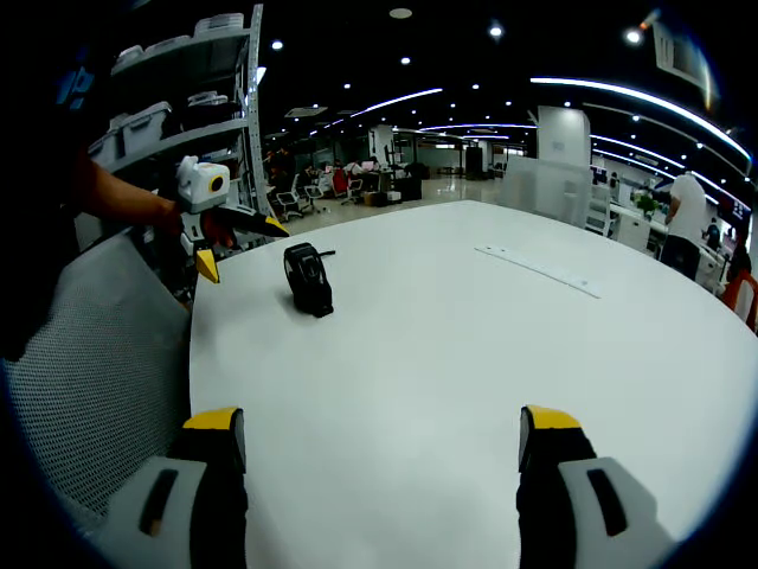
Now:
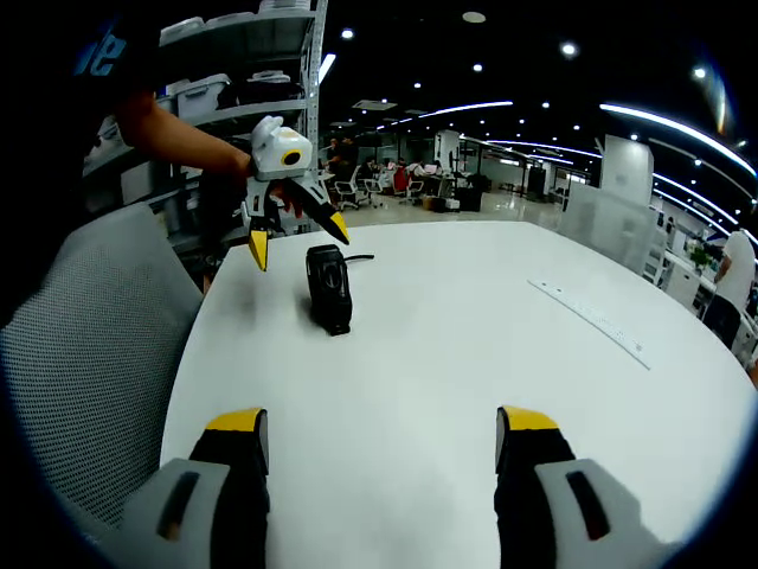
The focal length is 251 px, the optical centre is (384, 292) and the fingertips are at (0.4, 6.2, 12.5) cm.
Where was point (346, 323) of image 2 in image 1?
[330, 304]
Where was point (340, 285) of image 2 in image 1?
[319, 274]
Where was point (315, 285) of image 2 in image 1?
[297, 278]
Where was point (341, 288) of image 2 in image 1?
[320, 277]
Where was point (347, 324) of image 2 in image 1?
[331, 305]
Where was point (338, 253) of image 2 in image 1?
[311, 248]
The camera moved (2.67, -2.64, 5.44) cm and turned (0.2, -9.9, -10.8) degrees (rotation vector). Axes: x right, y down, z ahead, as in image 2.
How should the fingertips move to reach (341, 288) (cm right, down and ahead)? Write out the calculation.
Match in image 1: (320, 277)
Lens distortion: small
Without the rotation = (320, 277) rotated by (-0.2, 9.9, 10.8) degrees = (368, 271)
Shift in x = 368 - 341 = 27 px
Pixels from centre = 368 - 384 = -16 px
Depth = (focal length · move right - pixels from centre · move ahead) / shift = (251 · 2.67 - (-16) · 5.44) / 27 = (670.17 - (-87.04)) / 27 = 757.21 / 27 = 28.0 cm
Right of the camera = (x - centre x) · depth / focal length = (341 - 384) · 28.0 / 251 = -4.8 cm
Down from the camera = (y - centre y) · depth / focal length = (288 - 292) · 28.0 / 251 = -0.4 cm
From the fingertips = (right, down, depth) - fingertips = (-4.8, -0.4, 28.0) - (0.4, 6.2, 12.5) = (-5.2, -6.6, 15.5) cm
Would closing now pinch that exact spot? no
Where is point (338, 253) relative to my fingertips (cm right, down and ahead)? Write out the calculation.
Match in image 1: (311, 248)
Lens distortion: small
Without the rotation = (311, 248) rotated by (-0.2, 9.9, 10.8) degrees = (365, 242)
Shift in x = 365 - 338 = 27 px
Pixels from centre = 365 - 384 = -19 px
Depth = (focal length · move right - pixels from centre · move ahead) / shift = (251 · 2.67 - (-19) · 5.44) / 27 = (670.17 - (-103.36)) / 27 = 773.53 / 27 = 28.6 cm
Right of the camera ≈ -5.4 cm
Down from the camera ≈ -4.6 cm
From the fingertips = (right, down, depth) - fingertips = (-5.4, -4.6, 28.6) - (0.4, 6.2, 12.5) = (-5.8, -10.8, 16.1) cm
Would closing now pinch that exact spot? no
